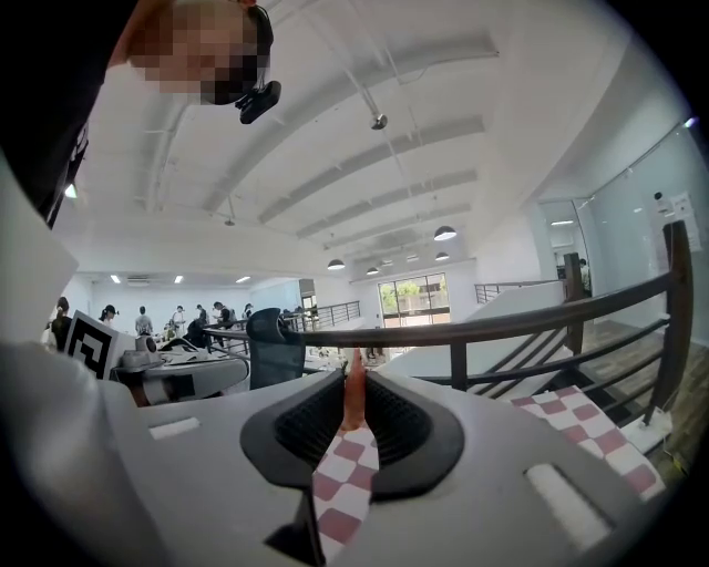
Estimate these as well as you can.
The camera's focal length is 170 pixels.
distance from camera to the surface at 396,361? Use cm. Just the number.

209.1

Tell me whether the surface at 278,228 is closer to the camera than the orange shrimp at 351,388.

no

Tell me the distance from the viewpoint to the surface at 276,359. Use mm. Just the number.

722

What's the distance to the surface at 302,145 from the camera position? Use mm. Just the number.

2124

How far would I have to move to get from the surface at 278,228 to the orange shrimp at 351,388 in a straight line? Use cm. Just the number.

522.5

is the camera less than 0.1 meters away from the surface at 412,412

yes

